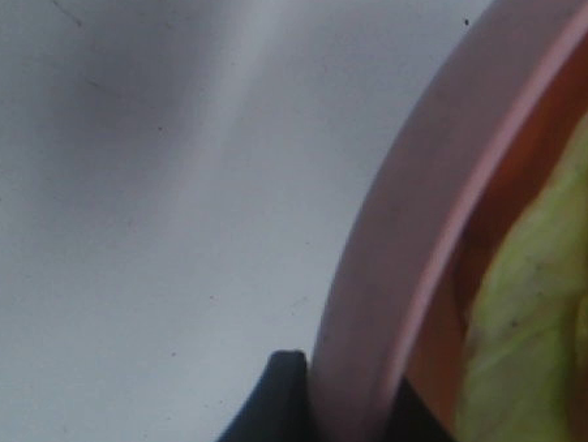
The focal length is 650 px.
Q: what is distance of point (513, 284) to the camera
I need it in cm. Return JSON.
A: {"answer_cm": 10.9}
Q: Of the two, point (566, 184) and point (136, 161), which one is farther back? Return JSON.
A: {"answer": "point (136, 161)"}
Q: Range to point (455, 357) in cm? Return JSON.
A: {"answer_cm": 11.4}
